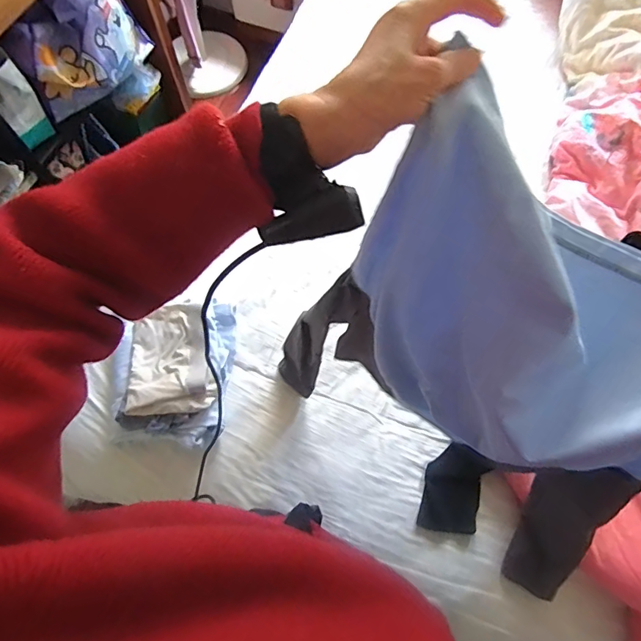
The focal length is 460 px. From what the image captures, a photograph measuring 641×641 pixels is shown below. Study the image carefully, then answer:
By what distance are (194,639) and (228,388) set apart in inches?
27.55

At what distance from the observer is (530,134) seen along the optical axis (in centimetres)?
112.9

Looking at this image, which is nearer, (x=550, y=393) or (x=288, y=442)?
(x=550, y=393)

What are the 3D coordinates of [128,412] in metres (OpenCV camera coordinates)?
(-0.338, 0.162, 0.806)

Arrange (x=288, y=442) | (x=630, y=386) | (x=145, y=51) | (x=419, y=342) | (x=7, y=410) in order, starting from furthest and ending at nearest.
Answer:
1. (x=145, y=51)
2. (x=288, y=442)
3. (x=419, y=342)
4. (x=630, y=386)
5. (x=7, y=410)

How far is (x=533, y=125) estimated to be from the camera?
3.752ft

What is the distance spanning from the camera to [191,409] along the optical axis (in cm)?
80.5

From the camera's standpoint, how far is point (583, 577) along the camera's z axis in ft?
2.333

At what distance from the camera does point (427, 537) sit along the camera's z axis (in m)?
0.788

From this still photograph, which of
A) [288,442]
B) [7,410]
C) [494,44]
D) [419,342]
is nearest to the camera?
[7,410]

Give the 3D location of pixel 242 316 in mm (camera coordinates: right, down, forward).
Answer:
(-164, -8, 960)

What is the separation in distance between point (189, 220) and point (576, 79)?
4.194 feet

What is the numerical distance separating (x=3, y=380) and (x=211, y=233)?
0.144m

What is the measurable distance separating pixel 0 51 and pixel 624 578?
1.734 metres

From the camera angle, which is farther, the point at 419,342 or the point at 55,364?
the point at 419,342

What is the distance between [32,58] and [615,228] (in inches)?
60.01

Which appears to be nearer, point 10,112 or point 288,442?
point 288,442

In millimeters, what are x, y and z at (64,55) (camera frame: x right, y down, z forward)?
(-717, -743, 1288)

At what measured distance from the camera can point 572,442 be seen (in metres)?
0.376

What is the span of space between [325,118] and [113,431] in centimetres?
75.7

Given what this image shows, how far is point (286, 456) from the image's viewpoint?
33.25 inches

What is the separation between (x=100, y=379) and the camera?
95.6 centimetres

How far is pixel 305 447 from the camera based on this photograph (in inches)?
33.61
